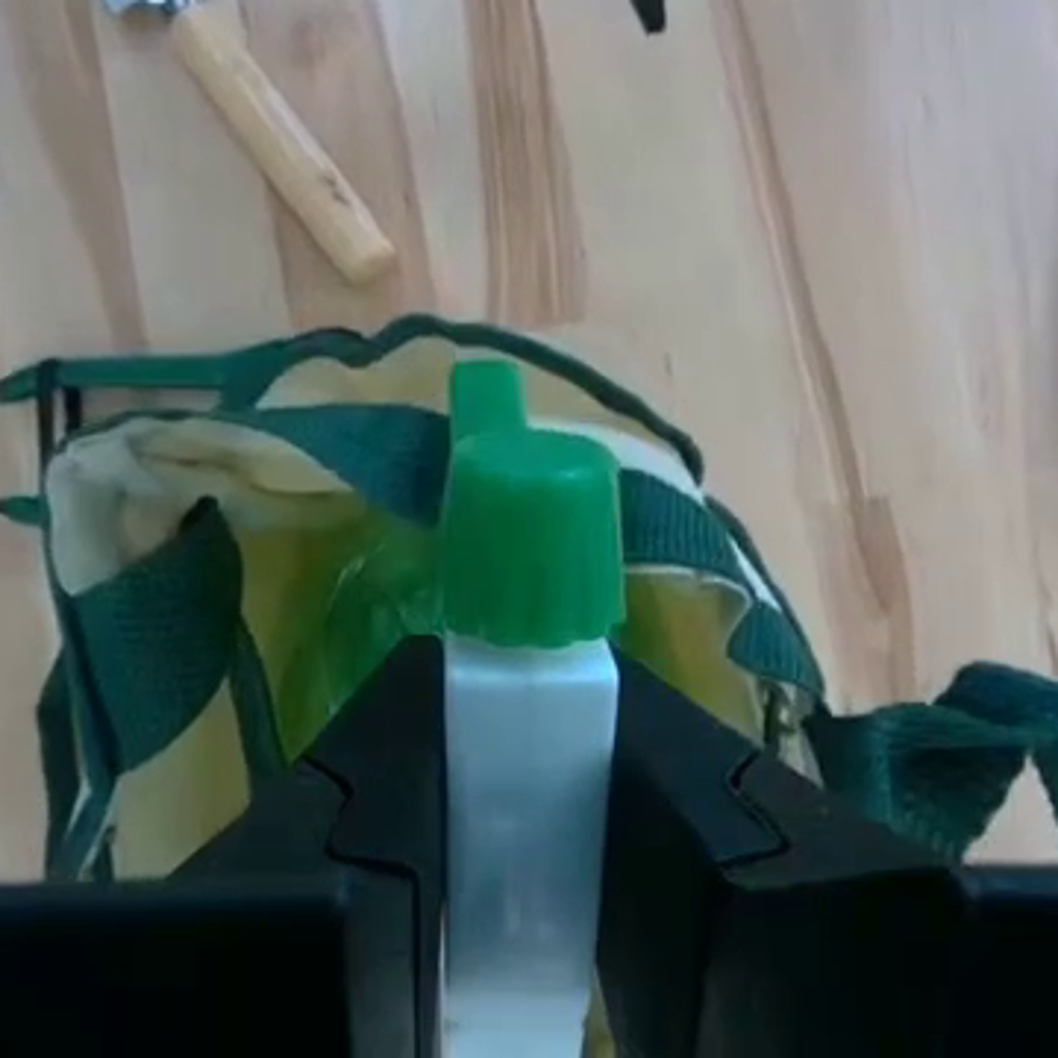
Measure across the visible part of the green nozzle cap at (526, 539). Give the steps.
Actual size ≈ 1.6 cm
Opposite edges: (442, 539), (618, 539)
Apparent size = 618 - 442 = 176 px
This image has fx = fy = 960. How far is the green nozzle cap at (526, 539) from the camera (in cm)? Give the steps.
Depth = focal length × actual size / apparent size = 960 × 1.6 / 176 = 8.7 cm
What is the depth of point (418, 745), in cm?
7.7
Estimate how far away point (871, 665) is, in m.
0.26
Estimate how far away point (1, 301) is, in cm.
28.8
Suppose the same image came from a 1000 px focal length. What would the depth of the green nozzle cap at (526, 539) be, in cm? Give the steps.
Depth = focal length × actual size / apparent size = 1000 × 1.6 / 176 = 9.1 cm
